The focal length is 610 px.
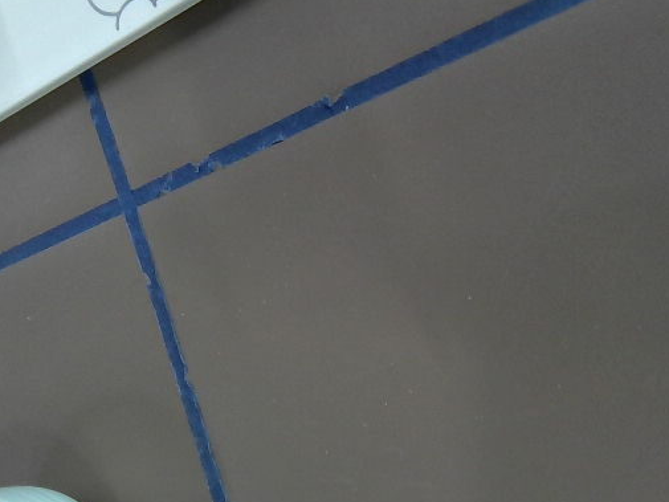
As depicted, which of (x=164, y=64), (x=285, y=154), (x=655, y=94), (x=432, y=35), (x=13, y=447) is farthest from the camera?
(x=13, y=447)

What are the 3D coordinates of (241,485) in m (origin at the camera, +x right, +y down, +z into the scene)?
(-0.050, 0.126, 0.325)

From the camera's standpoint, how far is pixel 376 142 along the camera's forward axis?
28.6 cm

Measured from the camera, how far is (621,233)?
0.825 feet

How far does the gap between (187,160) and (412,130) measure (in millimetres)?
122

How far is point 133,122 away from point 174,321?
111mm

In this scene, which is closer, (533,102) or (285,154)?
(533,102)

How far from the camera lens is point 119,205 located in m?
0.342

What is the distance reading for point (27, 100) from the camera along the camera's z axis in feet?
1.156

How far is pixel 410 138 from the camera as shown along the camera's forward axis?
28.0 centimetres

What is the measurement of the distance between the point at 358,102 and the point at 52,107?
0.189 m

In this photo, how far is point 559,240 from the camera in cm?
26.0

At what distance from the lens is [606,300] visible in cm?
25.5

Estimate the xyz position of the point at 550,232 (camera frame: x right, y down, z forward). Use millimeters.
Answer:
(91, -8, 261)

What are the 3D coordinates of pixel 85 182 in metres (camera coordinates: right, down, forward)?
(-0.143, -0.040, 0.350)

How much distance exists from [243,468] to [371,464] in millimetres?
73

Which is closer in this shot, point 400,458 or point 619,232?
point 619,232

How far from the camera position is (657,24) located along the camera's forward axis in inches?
9.54

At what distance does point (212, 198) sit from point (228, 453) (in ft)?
0.452

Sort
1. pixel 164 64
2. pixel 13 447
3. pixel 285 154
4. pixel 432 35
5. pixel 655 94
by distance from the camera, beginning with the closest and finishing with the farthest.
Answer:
pixel 655 94, pixel 432 35, pixel 285 154, pixel 164 64, pixel 13 447

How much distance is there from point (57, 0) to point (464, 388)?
30.5 centimetres

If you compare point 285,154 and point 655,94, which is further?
point 285,154

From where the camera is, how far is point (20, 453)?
0.384 meters
